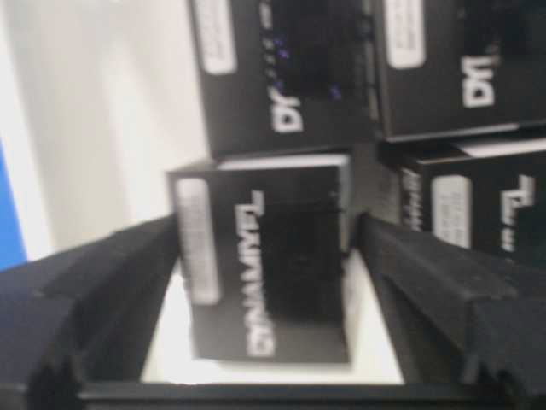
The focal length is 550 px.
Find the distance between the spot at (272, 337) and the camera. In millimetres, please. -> It's roughly 133mm from the lens.
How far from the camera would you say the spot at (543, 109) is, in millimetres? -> About 143mm.
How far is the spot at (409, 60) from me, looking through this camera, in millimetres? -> Depth: 145mm.
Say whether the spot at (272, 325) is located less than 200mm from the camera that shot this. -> Yes.
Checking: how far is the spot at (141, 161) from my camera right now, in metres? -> Approximately 0.210m.
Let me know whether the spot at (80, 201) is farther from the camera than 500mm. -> No.
